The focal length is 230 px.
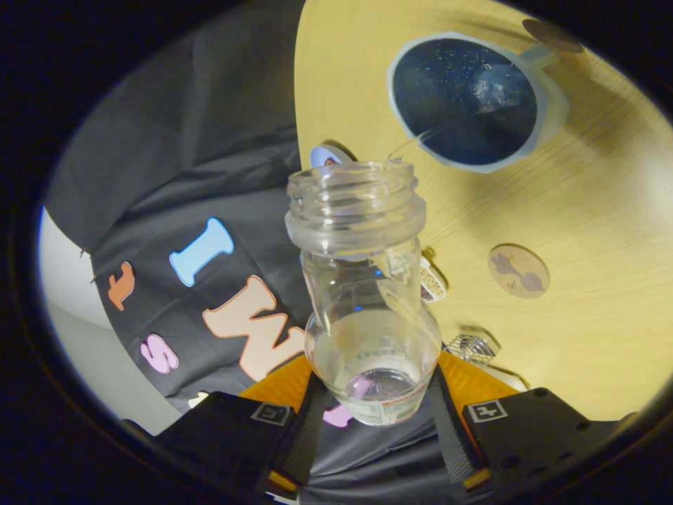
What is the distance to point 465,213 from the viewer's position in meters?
0.235

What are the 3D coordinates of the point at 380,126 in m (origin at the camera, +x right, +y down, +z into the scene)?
(0.051, -0.202, 0.272)

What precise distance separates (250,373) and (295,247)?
52.1 centimetres

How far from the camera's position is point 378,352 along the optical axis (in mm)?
86

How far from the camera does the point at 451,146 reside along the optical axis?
0.092 meters

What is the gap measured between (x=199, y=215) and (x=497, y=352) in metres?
1.026

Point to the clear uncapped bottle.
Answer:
(366, 294)

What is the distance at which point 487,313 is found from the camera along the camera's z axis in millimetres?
285

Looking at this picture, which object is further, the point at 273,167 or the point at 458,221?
the point at 273,167

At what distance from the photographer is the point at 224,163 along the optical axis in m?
0.828

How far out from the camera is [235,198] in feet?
2.590

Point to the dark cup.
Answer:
(479, 102)

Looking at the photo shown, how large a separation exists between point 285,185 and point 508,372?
90.8 cm

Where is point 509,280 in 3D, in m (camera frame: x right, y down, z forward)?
(0.206, 0.038, 0.219)

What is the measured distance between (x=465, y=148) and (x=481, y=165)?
0.071 ft

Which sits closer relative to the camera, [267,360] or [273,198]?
[267,360]

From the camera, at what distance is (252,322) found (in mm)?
689

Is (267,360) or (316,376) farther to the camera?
(267,360)

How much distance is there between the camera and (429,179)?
0.256 m
